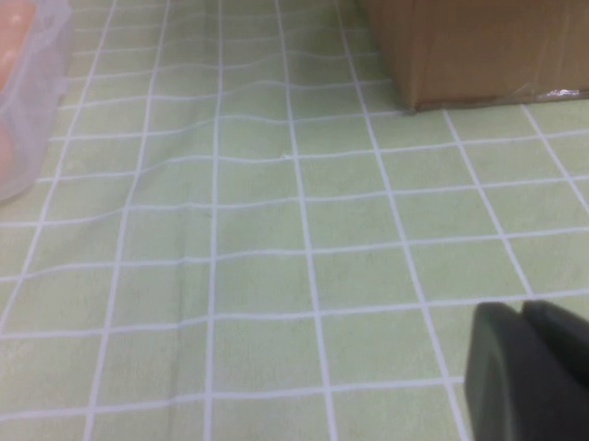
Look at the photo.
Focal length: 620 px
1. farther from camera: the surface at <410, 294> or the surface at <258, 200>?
surface at <258, 200>
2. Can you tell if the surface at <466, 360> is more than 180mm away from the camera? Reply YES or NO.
YES
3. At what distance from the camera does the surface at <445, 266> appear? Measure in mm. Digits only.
298
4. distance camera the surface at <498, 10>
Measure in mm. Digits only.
345
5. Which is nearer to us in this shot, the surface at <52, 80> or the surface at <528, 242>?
surface at <528, 242>
